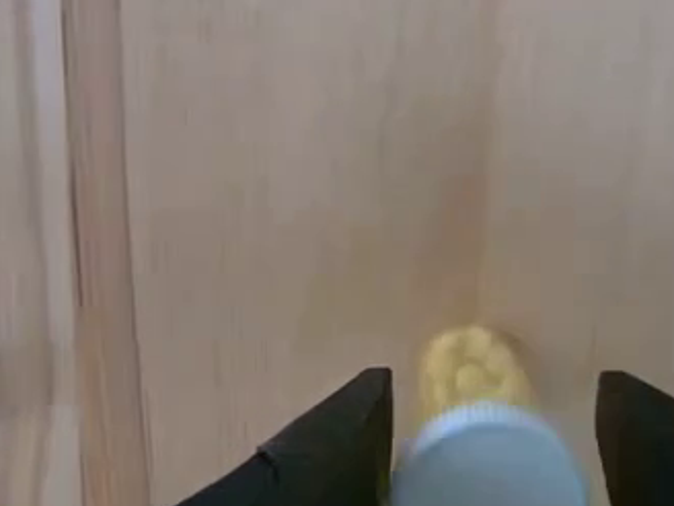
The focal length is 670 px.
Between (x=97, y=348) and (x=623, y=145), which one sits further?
(x=97, y=348)

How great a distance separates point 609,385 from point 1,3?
13.7cm

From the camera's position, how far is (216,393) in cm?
15.2

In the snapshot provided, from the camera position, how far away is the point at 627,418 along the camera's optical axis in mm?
84

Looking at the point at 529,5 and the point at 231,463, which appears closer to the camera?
the point at 529,5

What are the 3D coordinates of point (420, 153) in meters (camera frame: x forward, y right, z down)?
(0.138, 0.018, -0.021)

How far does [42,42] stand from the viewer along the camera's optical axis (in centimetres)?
14.6

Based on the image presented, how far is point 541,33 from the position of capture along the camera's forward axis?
13.1cm

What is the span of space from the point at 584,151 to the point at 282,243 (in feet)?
0.218

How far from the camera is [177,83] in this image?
5.66 inches

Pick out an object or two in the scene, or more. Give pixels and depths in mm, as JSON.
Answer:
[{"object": "white cap", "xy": [488, 504], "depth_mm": 84}, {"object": "yellow medicine bottle", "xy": [473, 375], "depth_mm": 137}]

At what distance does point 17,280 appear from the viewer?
15.5cm

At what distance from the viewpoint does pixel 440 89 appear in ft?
0.446

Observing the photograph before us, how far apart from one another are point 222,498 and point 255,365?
8.4cm

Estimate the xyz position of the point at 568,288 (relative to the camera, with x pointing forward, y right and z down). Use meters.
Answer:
(0.138, 0.050, 0.008)

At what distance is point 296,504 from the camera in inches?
2.48

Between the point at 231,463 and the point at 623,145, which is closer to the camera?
the point at 623,145

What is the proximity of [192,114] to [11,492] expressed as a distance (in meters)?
0.096
